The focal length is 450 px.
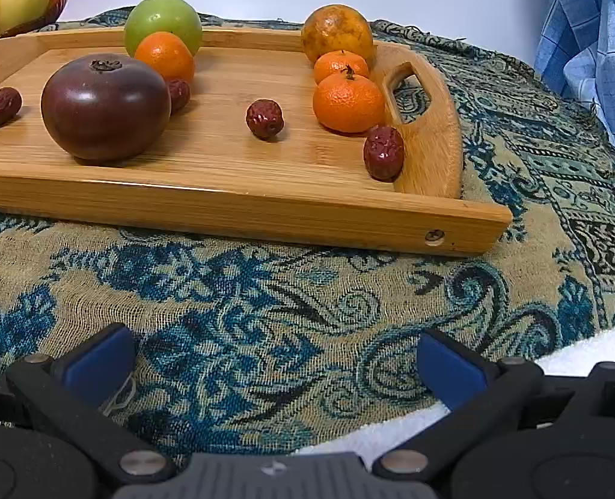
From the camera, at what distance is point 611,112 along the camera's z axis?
478 mm

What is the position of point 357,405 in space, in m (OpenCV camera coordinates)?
(0.017, 0.051, 0.141)

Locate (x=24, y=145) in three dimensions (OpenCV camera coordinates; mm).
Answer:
(-161, -58, 214)

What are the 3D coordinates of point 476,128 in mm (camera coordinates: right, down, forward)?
(122, -85, 297)

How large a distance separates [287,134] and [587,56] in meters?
0.586

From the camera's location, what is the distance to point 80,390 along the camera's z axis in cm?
8.9

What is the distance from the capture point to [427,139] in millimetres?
215

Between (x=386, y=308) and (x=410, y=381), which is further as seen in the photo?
(x=386, y=308)

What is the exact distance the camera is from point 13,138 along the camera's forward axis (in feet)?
0.722

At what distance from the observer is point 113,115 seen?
7.20 inches

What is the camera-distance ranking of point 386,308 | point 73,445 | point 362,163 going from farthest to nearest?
point 362,163 → point 386,308 → point 73,445

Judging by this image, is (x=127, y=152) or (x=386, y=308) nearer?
(x=386, y=308)

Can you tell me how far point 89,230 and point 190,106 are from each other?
0.116 meters

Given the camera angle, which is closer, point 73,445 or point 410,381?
point 73,445

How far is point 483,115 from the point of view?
32.2 cm

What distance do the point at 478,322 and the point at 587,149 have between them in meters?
0.254

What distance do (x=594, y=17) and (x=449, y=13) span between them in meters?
0.259

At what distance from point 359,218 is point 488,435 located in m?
0.115

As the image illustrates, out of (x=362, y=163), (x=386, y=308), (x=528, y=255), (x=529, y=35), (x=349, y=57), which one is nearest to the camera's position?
(x=386, y=308)

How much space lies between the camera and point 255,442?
12.9cm

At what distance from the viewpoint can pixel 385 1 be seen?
644mm

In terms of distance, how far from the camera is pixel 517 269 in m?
0.190
